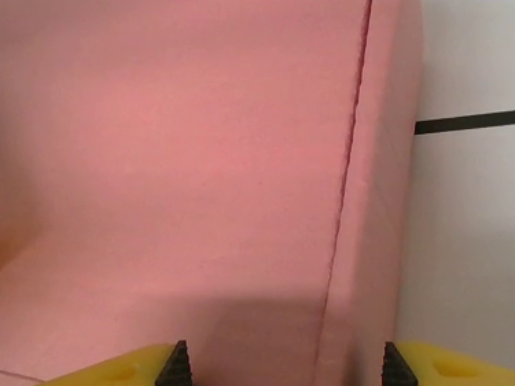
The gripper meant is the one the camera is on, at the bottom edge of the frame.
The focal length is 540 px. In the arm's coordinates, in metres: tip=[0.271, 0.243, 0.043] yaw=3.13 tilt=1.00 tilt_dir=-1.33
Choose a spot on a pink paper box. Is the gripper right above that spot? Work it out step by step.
Pink paper box: pixel (172, 153)
Where the gripper would land: (288, 374)
Gap right in the image ≈ -0.025 m
Gap up in the image ≈ 0.048 m
Image right, in the arm's axes = (cos(yaw), sin(yaw)) = (cos(3.13), sin(3.13)) = (-1.000, 0.012)
Image up, in the arm's axes = (-sin(yaw), cos(yaw)) = (-0.012, -1.000)
Move = gap right · image right + gap up · image up = -0.025 · (-1.000, 0.012) + 0.048 · (-0.012, -1.000) = (0.024, -0.048) m
New position = tip + move = (0.271, 0.243) + (0.024, -0.048) = (0.295, 0.195) m
Length of the move = √(0.024² + (-0.048)²) = 0.054 m
Lined up (within 0.02 m)? 0.054 ≥ 0.02, so no
